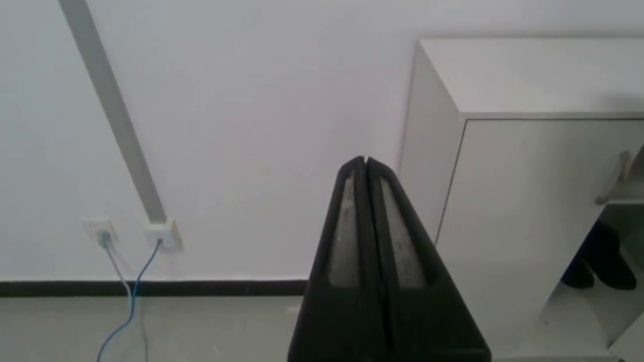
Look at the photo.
What's the camera depth reading for the spot at (192, 131) (metres)?
0.72
What's the camera depth reading for the spot at (445, 228) (metres)?
0.51
What's the camera depth reading for the spot at (44, 120) (metres)?
0.72
